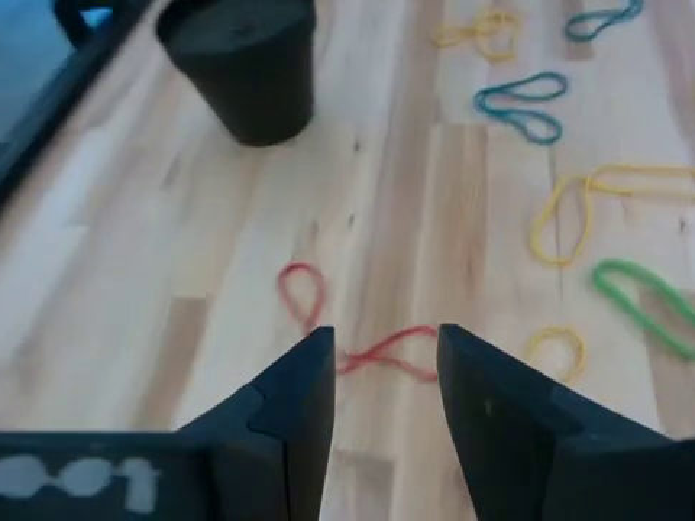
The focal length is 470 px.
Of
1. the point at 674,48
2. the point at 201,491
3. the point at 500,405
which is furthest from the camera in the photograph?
the point at 674,48

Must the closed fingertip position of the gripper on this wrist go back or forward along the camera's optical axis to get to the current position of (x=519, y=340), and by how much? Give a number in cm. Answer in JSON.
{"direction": "forward", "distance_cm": 16.3}

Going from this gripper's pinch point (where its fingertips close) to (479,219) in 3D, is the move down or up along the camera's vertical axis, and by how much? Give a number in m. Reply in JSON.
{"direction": "up", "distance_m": 0.049}

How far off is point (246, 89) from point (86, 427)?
0.248m

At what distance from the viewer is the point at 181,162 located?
40.7 cm

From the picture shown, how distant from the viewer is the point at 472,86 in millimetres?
407

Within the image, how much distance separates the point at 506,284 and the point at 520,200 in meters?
0.071

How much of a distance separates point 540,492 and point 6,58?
3110 millimetres

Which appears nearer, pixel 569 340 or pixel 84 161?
pixel 569 340

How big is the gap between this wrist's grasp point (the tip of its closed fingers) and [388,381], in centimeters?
16.9

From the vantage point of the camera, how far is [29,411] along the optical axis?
0.960 feet

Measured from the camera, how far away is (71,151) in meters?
0.439

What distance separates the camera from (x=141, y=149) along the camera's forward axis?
0.424 meters

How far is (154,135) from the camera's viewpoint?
1.423 feet

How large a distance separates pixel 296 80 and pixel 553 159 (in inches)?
7.95

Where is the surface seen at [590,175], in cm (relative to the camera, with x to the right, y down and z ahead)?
(17.3, -6.0, 33.2)

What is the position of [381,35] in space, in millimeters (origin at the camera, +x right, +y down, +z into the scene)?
(34, -227, 473)

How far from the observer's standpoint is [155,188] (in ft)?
1.287

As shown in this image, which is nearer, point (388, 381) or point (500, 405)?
point (500, 405)

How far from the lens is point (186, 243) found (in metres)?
0.353

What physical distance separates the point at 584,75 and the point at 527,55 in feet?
0.178

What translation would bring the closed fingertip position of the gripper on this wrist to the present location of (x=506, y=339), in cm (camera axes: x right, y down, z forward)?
(8.3, 2.6, 16.4)

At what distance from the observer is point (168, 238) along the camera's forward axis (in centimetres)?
35.9

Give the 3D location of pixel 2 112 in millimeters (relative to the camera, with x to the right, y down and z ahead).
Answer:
(-1565, -673, 2110)

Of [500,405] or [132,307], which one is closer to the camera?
[500,405]

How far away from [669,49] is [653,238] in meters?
0.208

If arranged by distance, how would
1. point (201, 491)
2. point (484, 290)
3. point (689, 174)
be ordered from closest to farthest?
1. point (201, 491)
2. point (484, 290)
3. point (689, 174)
